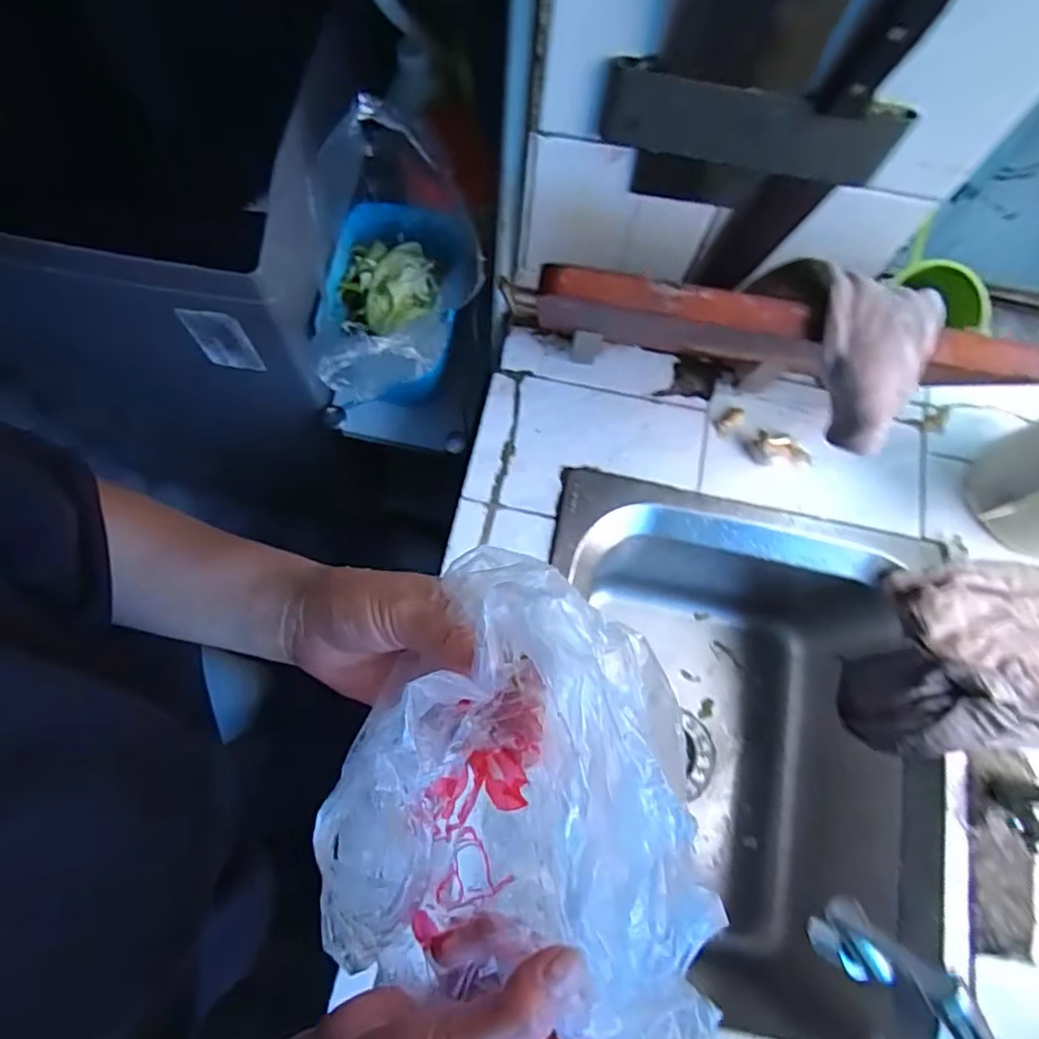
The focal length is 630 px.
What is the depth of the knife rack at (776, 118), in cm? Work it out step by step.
Endpoints: (602, 101), (891, 153)
Physical size ≈ 19.9 cm
Size in pixels = √((891 − 602)² + (153 − 101)²) = 294 px
Distance = focal length × physical size ÷ size in pixels = 630 × 19.9 ÷ 294 = 42.6 cm
